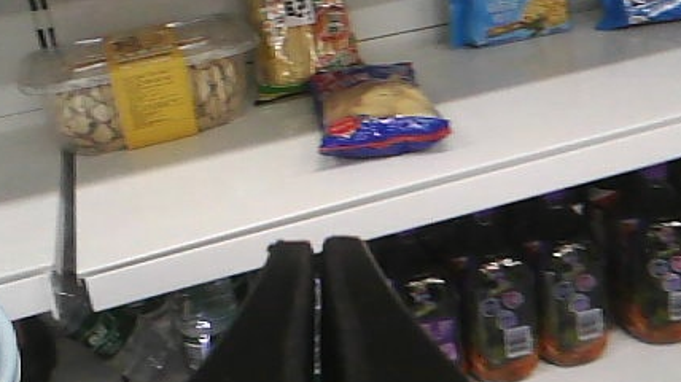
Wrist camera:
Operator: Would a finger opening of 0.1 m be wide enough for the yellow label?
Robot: Yep.
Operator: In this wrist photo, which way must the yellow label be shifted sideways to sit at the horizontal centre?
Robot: Right.
